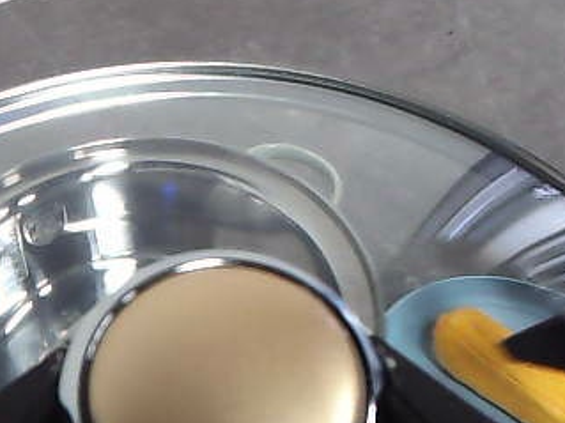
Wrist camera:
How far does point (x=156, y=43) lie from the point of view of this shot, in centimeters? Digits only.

74.9

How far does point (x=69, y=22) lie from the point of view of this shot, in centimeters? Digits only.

76.3

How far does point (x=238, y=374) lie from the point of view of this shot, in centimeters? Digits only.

10.4

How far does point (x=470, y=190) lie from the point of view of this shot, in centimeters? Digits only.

24.6

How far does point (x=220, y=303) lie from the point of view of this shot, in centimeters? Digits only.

11.1

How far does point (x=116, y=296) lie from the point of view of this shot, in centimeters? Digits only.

11.2

